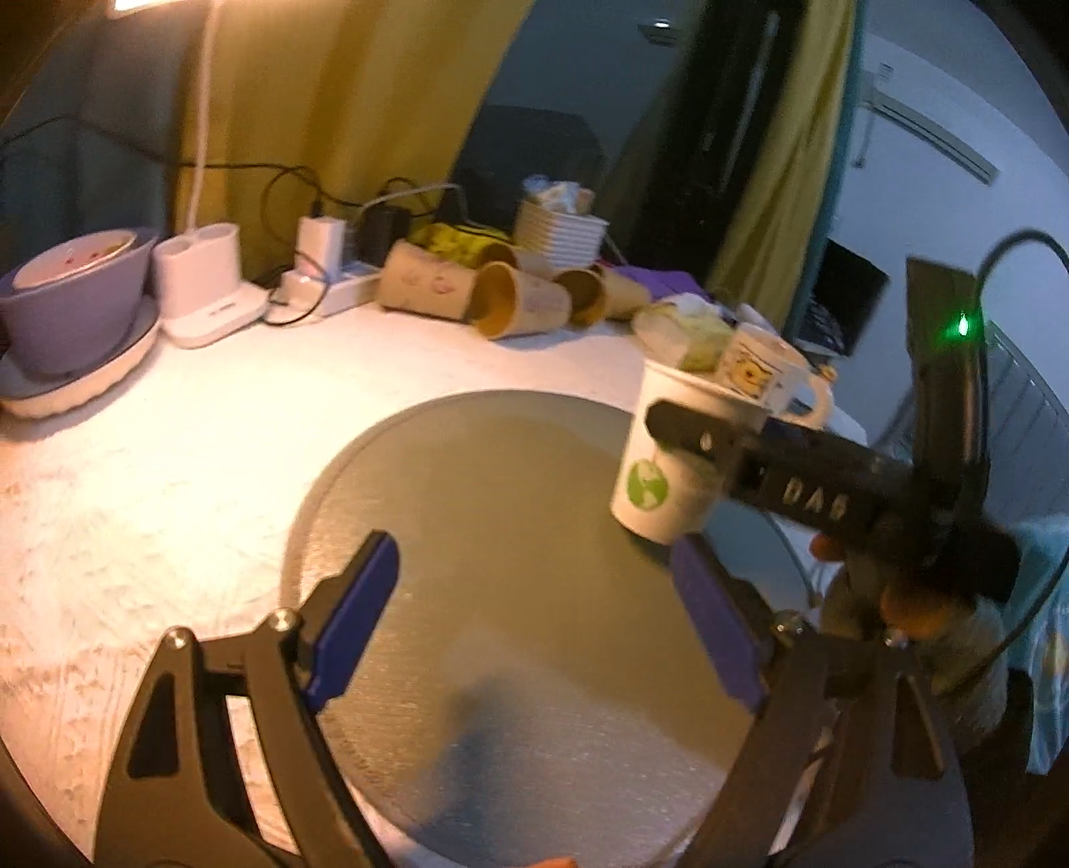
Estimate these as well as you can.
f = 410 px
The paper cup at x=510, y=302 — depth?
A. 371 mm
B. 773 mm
A

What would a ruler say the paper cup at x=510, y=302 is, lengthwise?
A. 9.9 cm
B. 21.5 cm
A

